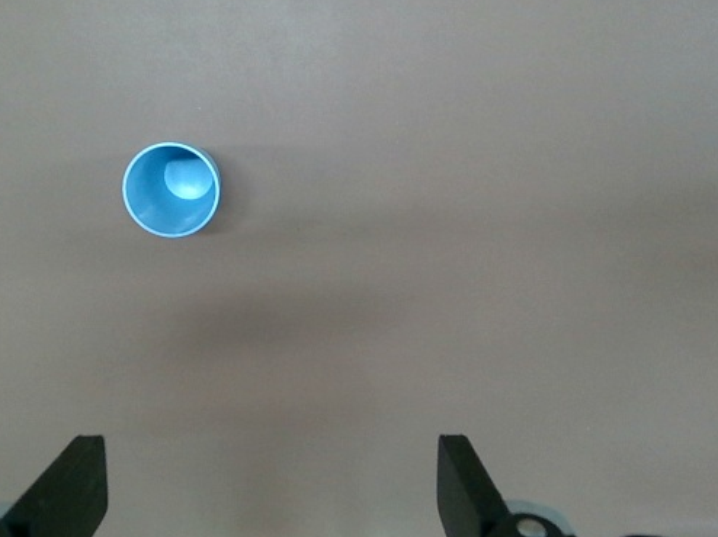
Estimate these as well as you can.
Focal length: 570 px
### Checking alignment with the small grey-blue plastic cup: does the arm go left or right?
left

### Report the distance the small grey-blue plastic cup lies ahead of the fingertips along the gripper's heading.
about 16.0 inches

